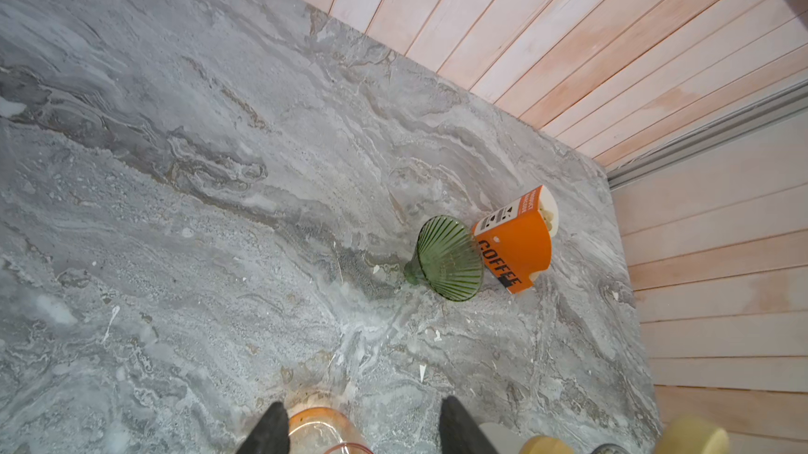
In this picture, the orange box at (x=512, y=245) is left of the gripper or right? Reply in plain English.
The orange box at (x=512, y=245) lies to the gripper's right.

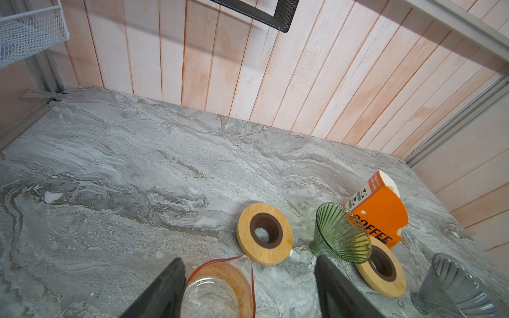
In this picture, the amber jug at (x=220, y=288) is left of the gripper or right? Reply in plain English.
The amber jug at (x=220, y=288) lies to the gripper's left.

